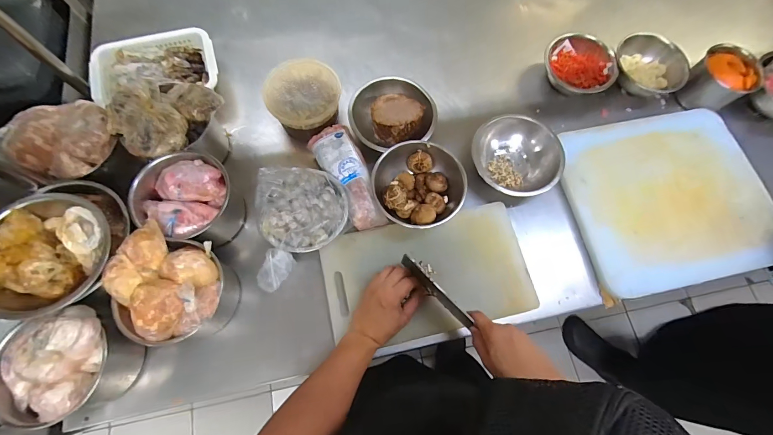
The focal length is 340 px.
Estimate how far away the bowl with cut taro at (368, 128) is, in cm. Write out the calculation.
Edge pixels: (347, 114), (437, 114)
Actual size ≈ 18.7 cm
Apparent size = 437 - 347 = 90 px
Distance = focal length · actual size / apparent size = 340 · 18.7 / 90 = 70.6 cm
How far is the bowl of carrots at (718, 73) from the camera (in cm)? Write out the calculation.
Edge pixels: (676, 99), (756, 57)
Actual size ≈ 19.7 cm
Apparent size = √((756 - 676)² + (99 - 57)²) = 90 px
Distance = focal length · actual size / apparent size = 340 · 19.7 / 90 = 74.4 cm
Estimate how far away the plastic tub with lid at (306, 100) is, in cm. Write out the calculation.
Edge pixels: (301, 58), (301, 142)
Actual size ≈ 17.0 cm
Apparent size = 142 - 58 = 84 px
Distance = focal length · actual size / apparent size = 340 · 17.0 / 84 = 68.8 cm
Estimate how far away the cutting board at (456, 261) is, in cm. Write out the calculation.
Edge pixels: (328, 305), (526, 264)
Actual size ≈ 36.9 cm
Apparent size = √((526 - 328)² + (305 - 264)²) = 202 px
Distance = focal length · actual size / apparent size = 340 · 36.9 / 202 = 62.1 cm
